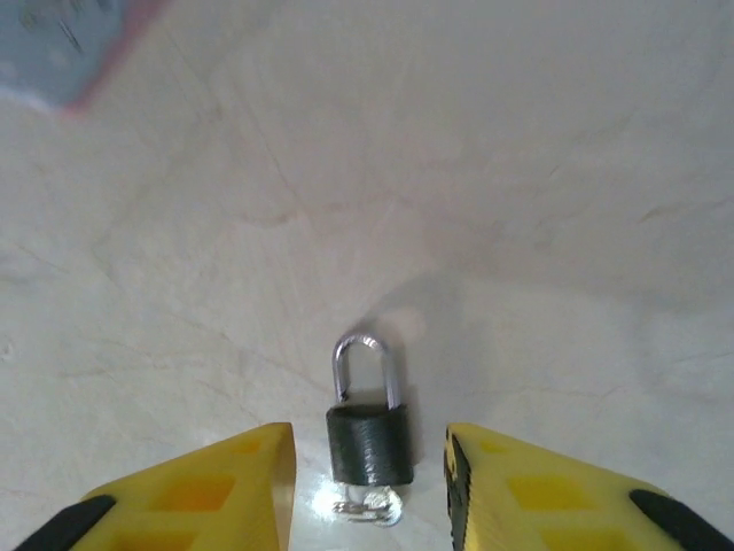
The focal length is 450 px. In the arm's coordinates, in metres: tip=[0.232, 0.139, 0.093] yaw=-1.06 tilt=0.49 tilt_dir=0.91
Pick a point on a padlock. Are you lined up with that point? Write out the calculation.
Padlock: pixel (369, 443)
Going straight down, the gripper lands at: (412, 364)
Gap right in the picture: about -0.014 m
Gap up in the picture: about -0.028 m
Picture right, in the arm's axes = (cos(yaw), sin(yaw)) = (cos(-1.06), sin(-1.06)) = (0.489, -0.872)
Picture up, in the arm's axes = (-sin(yaw), cos(yaw)) = (0.872, 0.489)
Move = gap right * picture right + gap up * picture up = -0.014 * (0.489, -0.872) + (-0.028) * (0.872, 0.489) = (-0.031, -0.001) m
New position = tip + move = (0.232, 0.139) + (-0.031, -0.001) = (0.201, 0.138) m
Length of the move = sqrt((-0.031)^2 + (-0.001)^2) = 0.031 m
Lined up (within 0.02 m)? 0.031 >= 0.02, so no
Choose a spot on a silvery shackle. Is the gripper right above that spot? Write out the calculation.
Silvery shackle: pixel (367, 366)
Going straight down, the gripper lands at: (412, 364)
Gap right in the picture: about -0.018 m
Gap up in the picture: about -0.001 m
Picture right, in the arm's axes = (cos(yaw), sin(yaw)) = (cos(-1.06), sin(-1.06)) = (0.489, -0.872)
Picture up, in the arm's axes = (-sin(yaw), cos(yaw)) = (0.872, 0.489)
Move = gap right * picture right + gap up * picture up = -0.018 * (0.489, -0.872) + (-0.001) * (0.872, 0.489) = (-0.010, 0.015) m
New position = tip + move = (0.232, 0.139) + (-0.010, 0.015) = (0.222, 0.154) m
Length of the move = sqrt((-0.010)^2 + 0.015^2) = 0.018 m
Lined up (within 0.02 m)? 0.018 < 0.02, so yes
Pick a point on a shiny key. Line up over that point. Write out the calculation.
Shiny key: pixel (369, 504)
Going straight down, the gripper lands at: (412, 364)
Gap right in the picture: about -0.018 m
Gap up in the picture: about -0.058 m
Picture right, in the arm's axes = (cos(yaw), sin(yaw)) = (cos(-1.06), sin(-1.06)) = (0.489, -0.872)
Picture up, in the arm's axes = (-sin(yaw), cos(yaw)) = (0.872, 0.489)
Move = gap right * picture right + gap up * picture up = -0.018 * (0.489, -0.872) + (-0.058) * (0.872, 0.489) = (-0.059, -0.013) m
New position = tip + move = (0.232, 0.139) + (-0.059, -0.013) = (0.173, 0.126) m
Length of the move = sqrt((-0.059)^2 + (-0.013)^2) = 0.060 m
Lined up to begin with (within 0.02 m)? 0.060 >= 0.02, so no
